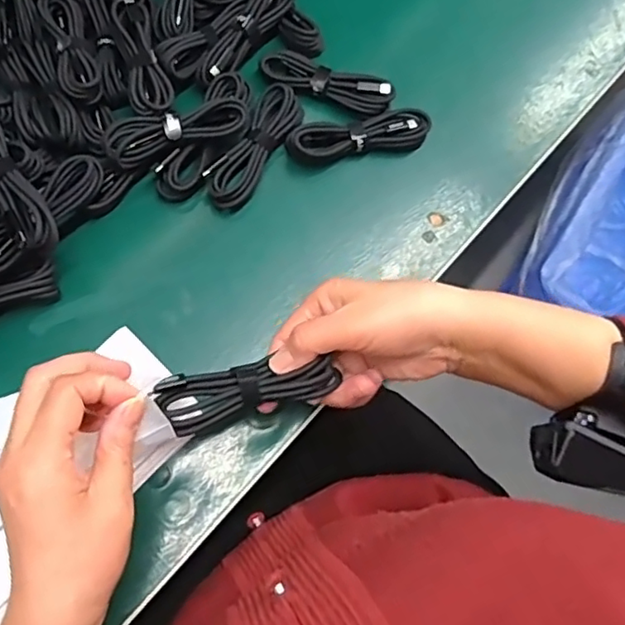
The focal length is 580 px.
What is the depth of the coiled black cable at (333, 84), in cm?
47.5
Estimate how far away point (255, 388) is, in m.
0.329
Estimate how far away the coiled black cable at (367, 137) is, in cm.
46.3
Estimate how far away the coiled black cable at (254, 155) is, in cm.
45.3
